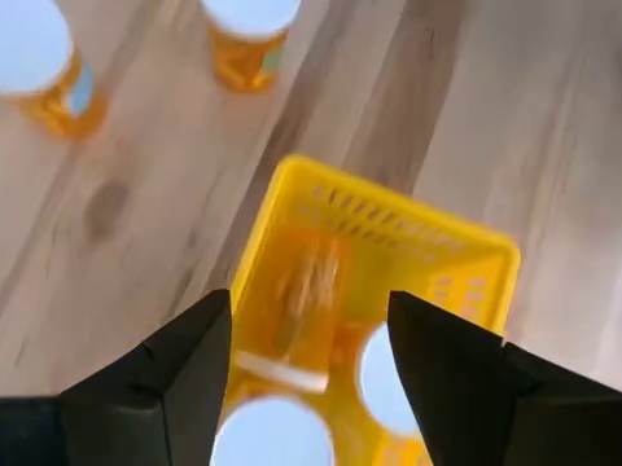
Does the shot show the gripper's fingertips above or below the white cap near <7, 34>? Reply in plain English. The gripper's fingertips appear below the white cap near <7, 34> in the shot.
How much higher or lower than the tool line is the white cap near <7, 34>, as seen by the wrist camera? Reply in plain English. Move 2.8 inches up.
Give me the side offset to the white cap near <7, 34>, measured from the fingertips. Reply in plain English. 4.6 inches left, roughly.
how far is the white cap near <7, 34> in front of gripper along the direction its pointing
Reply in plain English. The white cap near <7, 34>: 3.4 inches.
